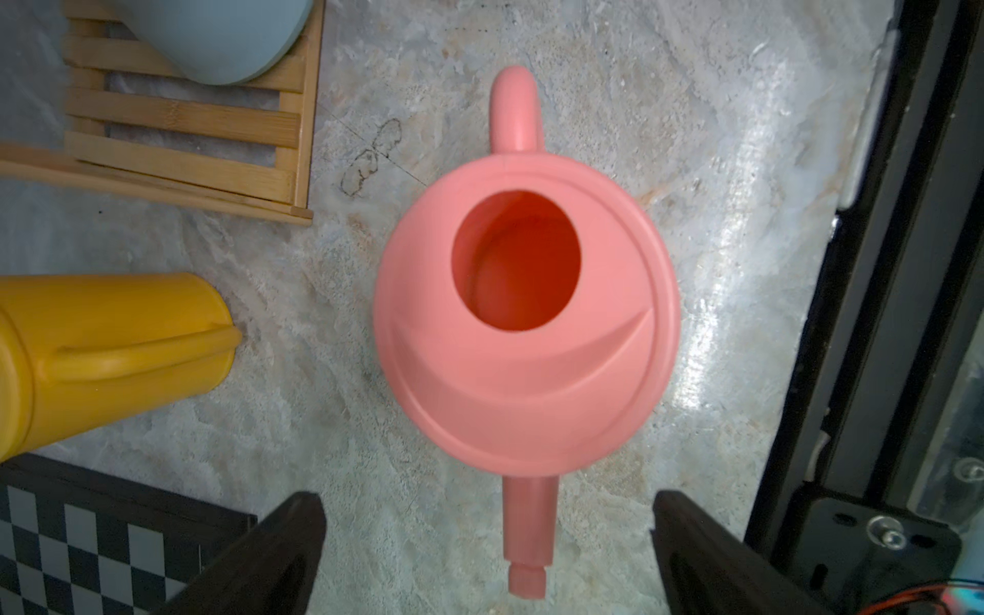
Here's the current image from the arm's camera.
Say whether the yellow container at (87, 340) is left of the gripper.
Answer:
yes
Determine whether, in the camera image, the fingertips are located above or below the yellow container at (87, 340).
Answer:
below
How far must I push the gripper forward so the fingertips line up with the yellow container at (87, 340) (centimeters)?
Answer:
10
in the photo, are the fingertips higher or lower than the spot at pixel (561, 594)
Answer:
higher
